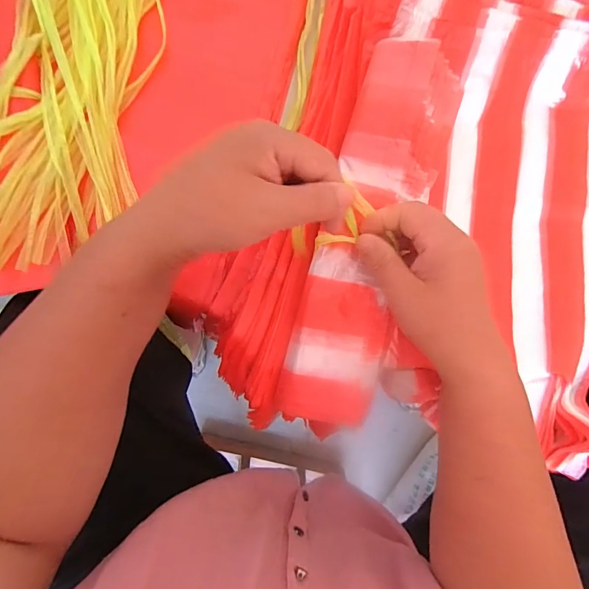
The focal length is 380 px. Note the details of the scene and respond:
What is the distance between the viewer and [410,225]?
26.3 centimetres

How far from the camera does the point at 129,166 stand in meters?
0.35

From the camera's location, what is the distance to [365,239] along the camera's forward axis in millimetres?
277

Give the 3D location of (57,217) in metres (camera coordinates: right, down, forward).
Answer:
(-0.204, -0.066, 0.323)

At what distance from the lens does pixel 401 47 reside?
0.962 ft

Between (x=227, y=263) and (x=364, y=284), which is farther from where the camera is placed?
(x=227, y=263)

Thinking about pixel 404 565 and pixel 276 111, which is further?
pixel 276 111

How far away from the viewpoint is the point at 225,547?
0.29 meters

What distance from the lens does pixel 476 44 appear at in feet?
1.12

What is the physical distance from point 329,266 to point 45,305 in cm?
19.5

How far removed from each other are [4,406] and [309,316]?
8.20 inches

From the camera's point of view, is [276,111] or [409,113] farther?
[276,111]

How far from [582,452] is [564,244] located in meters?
0.20

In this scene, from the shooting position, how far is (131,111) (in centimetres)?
35.1

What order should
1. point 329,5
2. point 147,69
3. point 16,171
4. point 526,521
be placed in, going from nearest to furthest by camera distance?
point 526,521, point 16,171, point 147,69, point 329,5

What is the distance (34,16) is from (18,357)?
1.010ft

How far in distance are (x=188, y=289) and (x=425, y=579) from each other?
1.071 ft

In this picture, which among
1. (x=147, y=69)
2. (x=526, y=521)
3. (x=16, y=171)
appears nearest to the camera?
(x=526, y=521)

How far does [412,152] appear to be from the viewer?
0.30 meters

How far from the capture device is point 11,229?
31.0cm

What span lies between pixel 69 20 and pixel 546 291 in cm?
50.9

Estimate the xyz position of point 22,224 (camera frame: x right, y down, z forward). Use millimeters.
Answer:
(-227, -59, 313)

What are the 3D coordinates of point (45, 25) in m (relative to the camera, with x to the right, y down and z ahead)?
(-0.215, -0.232, 0.324)
